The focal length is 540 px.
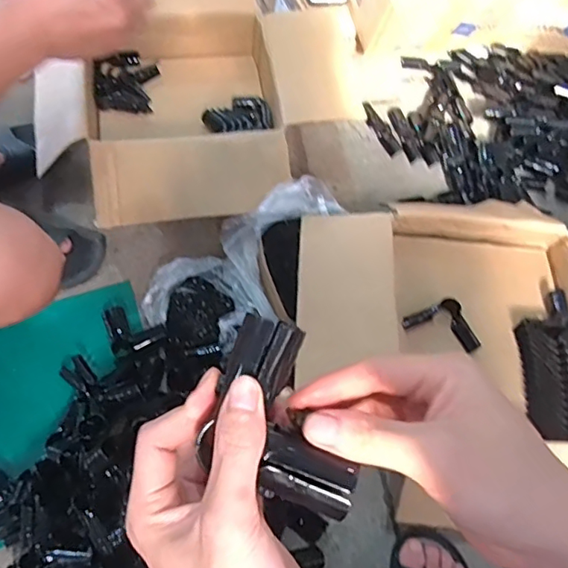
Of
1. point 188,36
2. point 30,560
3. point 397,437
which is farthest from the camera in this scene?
point 188,36

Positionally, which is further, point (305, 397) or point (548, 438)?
point (548, 438)

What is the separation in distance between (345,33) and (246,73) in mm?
215

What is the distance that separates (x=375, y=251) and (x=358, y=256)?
0.025m

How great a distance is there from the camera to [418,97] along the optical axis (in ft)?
3.569

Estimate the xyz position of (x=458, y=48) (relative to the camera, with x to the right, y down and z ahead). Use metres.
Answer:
(0.375, -0.507, 1.158)

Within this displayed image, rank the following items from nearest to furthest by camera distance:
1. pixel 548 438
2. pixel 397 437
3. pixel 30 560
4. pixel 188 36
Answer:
1. pixel 397 437
2. pixel 30 560
3. pixel 548 438
4. pixel 188 36

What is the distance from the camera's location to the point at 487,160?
3.255ft

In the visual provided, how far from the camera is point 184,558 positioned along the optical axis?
24.5cm

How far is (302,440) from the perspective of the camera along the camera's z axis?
0.889 ft

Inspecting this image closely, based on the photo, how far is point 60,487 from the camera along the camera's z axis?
62.8 centimetres

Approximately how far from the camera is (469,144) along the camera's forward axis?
40.08 inches

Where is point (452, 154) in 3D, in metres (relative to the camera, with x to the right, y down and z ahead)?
(0.315, -0.243, 1.013)

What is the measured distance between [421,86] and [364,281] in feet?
1.849

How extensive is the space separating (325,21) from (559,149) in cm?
48.6

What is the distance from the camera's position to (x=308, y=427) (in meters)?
0.269

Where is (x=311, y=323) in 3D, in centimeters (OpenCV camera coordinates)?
(3.8, 5.5, 74.6)

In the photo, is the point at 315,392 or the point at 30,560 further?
the point at 30,560

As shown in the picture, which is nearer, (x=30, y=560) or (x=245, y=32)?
(x=30, y=560)

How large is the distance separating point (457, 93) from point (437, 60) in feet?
0.363

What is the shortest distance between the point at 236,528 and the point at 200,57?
93.8 centimetres

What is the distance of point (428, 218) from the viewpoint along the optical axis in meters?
0.838

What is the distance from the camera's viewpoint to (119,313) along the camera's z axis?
0.794 metres
